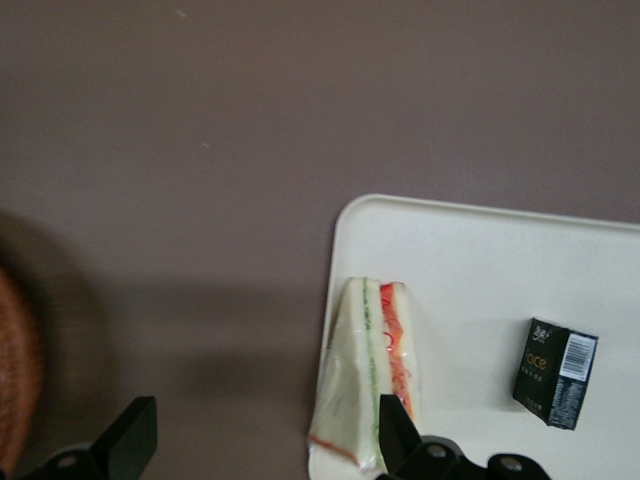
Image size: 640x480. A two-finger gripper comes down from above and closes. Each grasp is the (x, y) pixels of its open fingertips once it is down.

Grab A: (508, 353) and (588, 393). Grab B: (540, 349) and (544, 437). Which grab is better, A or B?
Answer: A

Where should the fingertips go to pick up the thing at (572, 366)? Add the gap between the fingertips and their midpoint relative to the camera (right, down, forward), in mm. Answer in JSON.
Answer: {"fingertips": [[526, 419], [567, 318]], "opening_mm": 87, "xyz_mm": [180, 99, 309]}

